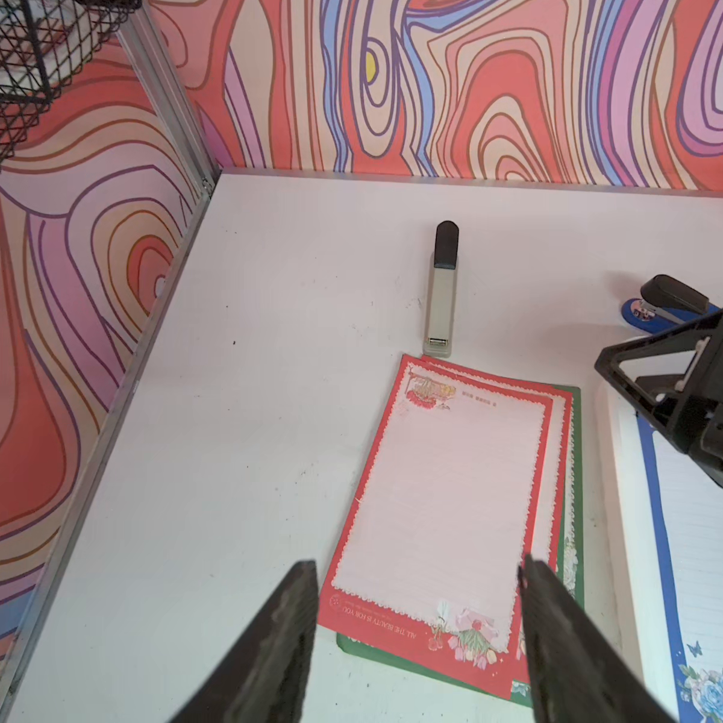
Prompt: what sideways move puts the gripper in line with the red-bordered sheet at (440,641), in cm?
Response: Right: 2.0 centimeters

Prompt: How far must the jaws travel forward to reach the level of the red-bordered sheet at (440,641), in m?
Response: 0.137 meters

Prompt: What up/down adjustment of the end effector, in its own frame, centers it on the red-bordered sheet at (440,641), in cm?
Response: Down: 26.2 centimeters

